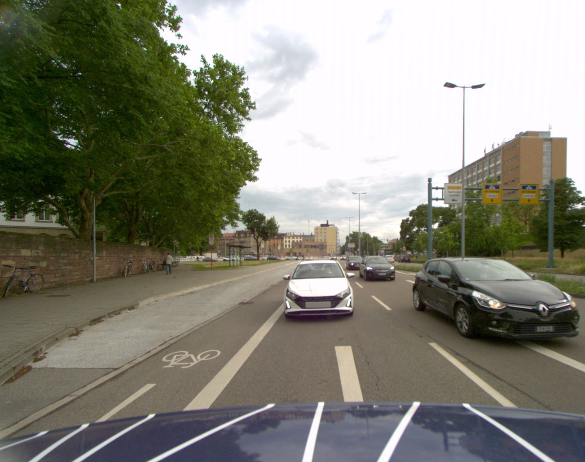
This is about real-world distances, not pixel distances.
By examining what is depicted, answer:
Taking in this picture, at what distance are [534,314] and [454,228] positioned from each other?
55.1 metres

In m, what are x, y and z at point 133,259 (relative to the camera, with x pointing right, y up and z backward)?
(-11.18, -2.14, -21.54)

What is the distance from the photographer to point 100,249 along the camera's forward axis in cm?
1685

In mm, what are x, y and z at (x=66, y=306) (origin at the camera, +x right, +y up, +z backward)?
(-6865, -2391, -9294)

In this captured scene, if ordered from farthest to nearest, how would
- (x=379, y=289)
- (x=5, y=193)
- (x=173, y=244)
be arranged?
(x=173, y=244) > (x=5, y=193) > (x=379, y=289)

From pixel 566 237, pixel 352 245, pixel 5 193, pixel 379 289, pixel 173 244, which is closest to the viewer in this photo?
pixel 379 289

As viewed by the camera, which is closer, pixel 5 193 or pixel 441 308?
pixel 441 308

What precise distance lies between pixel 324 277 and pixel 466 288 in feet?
16.8

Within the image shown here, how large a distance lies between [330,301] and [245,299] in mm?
6156

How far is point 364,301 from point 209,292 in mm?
7639

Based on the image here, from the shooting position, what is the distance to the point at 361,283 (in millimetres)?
15645

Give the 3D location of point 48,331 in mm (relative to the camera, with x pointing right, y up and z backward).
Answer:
(-5213, -2214, -6520)

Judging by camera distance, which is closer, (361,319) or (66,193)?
(361,319)

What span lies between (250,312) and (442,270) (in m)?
5.79

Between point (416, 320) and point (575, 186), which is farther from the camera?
point (575, 186)

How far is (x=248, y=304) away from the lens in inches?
410

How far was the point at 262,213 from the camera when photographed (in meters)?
60.7

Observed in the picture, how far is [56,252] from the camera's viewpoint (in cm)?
1338

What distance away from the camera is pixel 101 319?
25.5ft

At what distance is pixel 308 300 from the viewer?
6.37 metres

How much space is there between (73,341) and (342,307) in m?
5.63

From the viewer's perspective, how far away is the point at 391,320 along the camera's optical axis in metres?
6.74

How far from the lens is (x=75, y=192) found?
13.5m
